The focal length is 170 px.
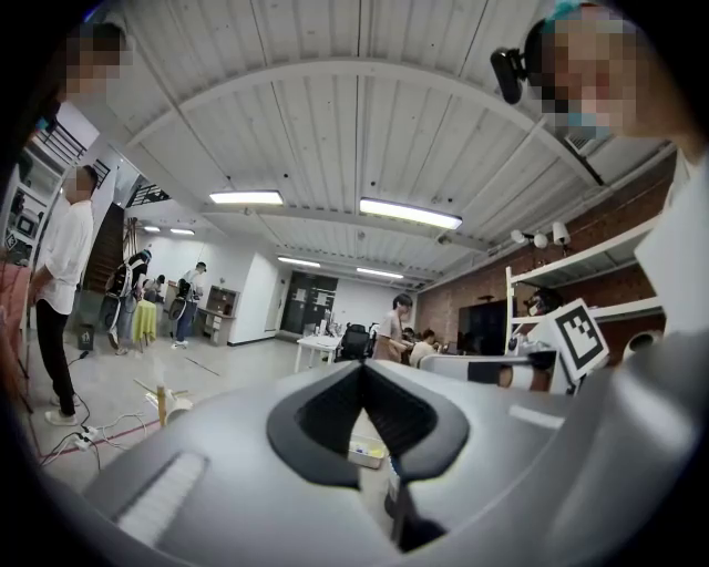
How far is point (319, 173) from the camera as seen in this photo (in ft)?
6.151

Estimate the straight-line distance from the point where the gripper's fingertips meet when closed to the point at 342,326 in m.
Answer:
4.962

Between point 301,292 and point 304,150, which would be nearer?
point 304,150

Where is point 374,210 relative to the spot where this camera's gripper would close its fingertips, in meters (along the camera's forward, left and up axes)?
(1.763, -0.192, 0.892)

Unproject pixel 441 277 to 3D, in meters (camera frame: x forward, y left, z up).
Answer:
(4.451, -2.371, 0.127)

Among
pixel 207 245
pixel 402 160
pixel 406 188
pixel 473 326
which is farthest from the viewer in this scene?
pixel 207 245

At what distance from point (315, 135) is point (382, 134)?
0.684m

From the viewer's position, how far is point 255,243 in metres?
3.886

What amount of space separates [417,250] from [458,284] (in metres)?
1.265

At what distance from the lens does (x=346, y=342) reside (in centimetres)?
339.1

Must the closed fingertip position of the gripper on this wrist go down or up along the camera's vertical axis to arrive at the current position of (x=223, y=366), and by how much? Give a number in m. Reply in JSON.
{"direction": "down", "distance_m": 1.371}

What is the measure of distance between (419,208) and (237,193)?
2.280m

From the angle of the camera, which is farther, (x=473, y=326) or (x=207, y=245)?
(x=207, y=245)

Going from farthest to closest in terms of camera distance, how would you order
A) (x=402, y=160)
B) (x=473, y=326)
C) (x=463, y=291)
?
(x=463, y=291) > (x=473, y=326) > (x=402, y=160)

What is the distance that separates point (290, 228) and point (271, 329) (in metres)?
3.490

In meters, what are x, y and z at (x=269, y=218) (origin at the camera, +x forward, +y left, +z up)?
(3.129, 1.844, 1.324)

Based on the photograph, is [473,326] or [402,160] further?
[473,326]

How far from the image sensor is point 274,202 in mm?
1886

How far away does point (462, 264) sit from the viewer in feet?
11.832

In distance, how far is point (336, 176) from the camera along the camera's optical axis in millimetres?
1906

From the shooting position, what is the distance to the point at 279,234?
3.831 meters

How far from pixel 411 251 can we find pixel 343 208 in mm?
1945

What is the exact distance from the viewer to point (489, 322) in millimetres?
1873

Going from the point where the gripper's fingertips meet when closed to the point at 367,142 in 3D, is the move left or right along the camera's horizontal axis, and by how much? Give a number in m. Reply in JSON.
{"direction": "right", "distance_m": 0.085}

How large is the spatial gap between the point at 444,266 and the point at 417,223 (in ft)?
6.926

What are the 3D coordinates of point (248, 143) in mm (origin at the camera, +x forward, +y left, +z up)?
(1402, 1277, 1624)

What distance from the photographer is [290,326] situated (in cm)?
490.4
